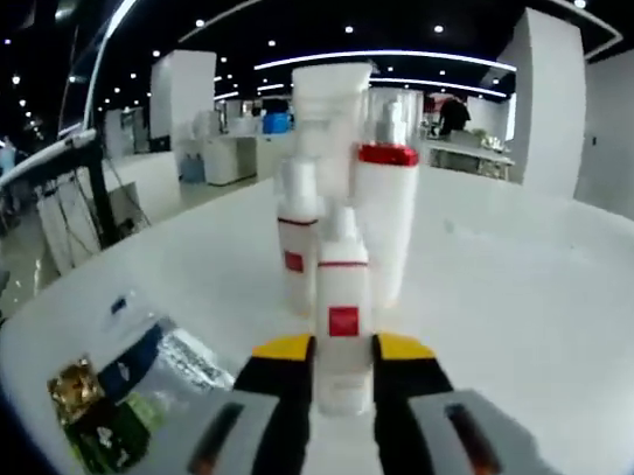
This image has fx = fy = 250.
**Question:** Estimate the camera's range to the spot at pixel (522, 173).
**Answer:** 1.625 meters

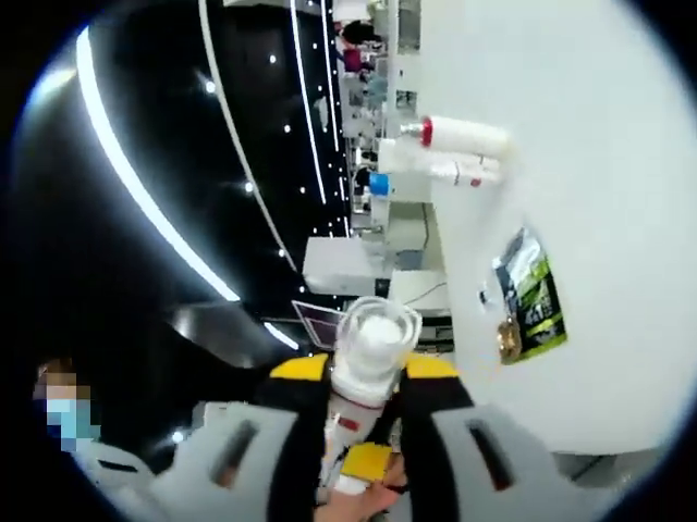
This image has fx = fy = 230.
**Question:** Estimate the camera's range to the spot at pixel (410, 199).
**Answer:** 3.121 meters

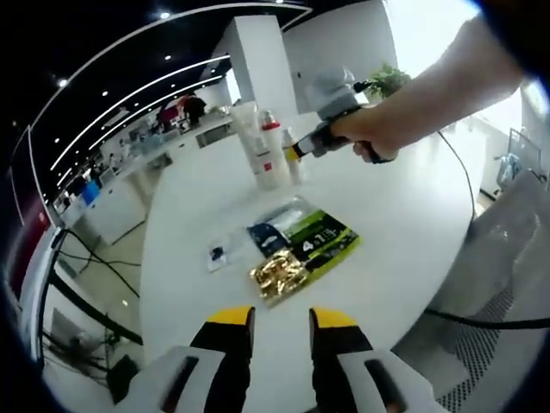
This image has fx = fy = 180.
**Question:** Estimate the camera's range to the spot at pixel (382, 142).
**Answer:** 0.189 meters

